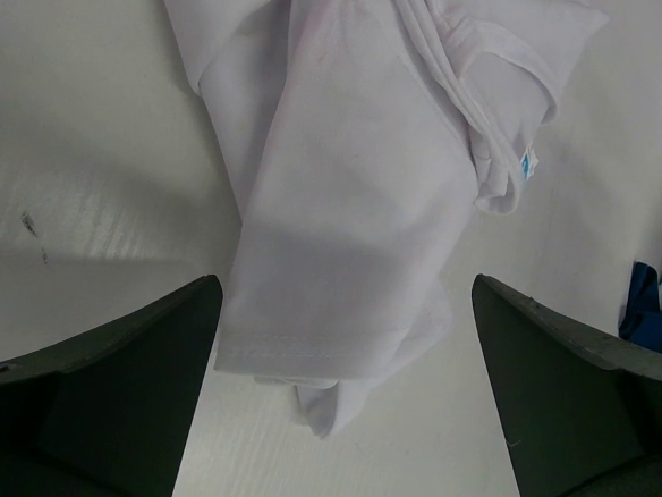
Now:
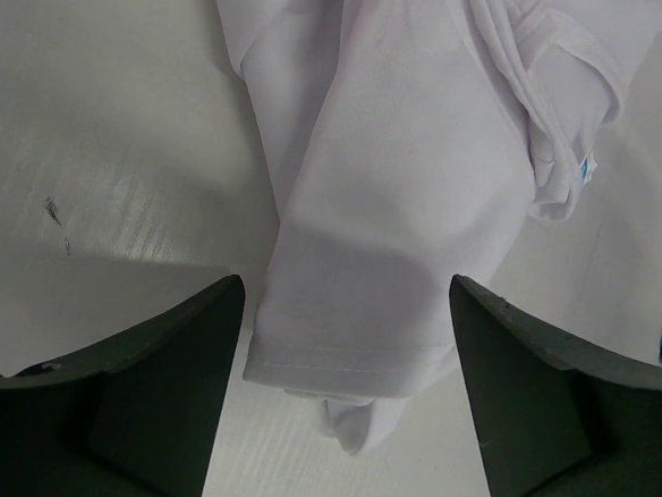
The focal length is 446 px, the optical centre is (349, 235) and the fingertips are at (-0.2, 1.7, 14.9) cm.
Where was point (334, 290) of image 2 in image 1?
[295, 283]
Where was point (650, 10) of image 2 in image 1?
[578, 18]
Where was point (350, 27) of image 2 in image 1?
[295, 47]
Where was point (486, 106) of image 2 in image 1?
[425, 111]
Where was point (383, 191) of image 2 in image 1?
[334, 191]
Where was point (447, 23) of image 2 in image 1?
[381, 40]
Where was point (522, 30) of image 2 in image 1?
[451, 42]
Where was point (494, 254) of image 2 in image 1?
[443, 246]
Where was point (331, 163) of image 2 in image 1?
[285, 169]
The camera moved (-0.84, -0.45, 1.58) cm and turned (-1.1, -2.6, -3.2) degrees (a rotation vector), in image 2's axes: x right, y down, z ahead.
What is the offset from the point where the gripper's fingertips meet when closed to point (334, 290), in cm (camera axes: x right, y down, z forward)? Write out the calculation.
Same point in image 1: (295, 283)
Lens distortion: small
Corrected for the turn = (295, 283) rotated by (1.1, 2.6, 3.2) degrees = (313, 272)
Parallax in x = 313 - 334 = -21 px
Pixels from centre = 313 - 349 = -36 px
Depth = (focal length * move right - pixels from centre * move ahead) / parallax = (446 * (-0.84) - (-36) * 1.58) / (-21) = (-374.64 - (-56.88)) / (-21) = -317.76 / (-21) = 15.1 cm
Right of the camera = (x - centre x) * depth / focal length = (334 - 349) * 15.1 / 446 = -0.5 cm
Down from the camera = (y - centre y) * depth / focal length = (290 - 235) * 15.1 / 446 = 1.9 cm
From the fingertips = (right, down, depth) - fingertips = (-0.5, 1.9, 15.1) - (-0.2, 1.7, 14.9) = (-0.3, 0.2, 0.2) cm
Would closing now pinch that exact spot? yes
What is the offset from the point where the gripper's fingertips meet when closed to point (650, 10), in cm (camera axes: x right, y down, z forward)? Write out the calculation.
Same point in image 1: (578, 18)
Lens distortion: small
Corrected for the turn = (578, 18) rotated by (1.1, 2.6, 3.2) degrees = (619, 16)
Parallax in x = 619 - 650 = -31 px
Pixels from centre = 619 - 349 = 270 px
Depth = (focal length * move right - pixels from centre * move ahead) / parallax = (446 * (-0.84) - 270 * 1.58) / (-31) = (-374.64 - 426.6) / (-31) = -801.24 / (-31) = 25.8 cm
Right of the camera: about 17.6 cm
Down from the camera: about -13.1 cm
From the fingertips = (right, down, depth) - fingertips = (17.6, -13.1, 25.8) - (-0.2, 1.7, 14.9) = (17.8, -14.8, 10.9) cm
Would closing now pinch that exact spot? no
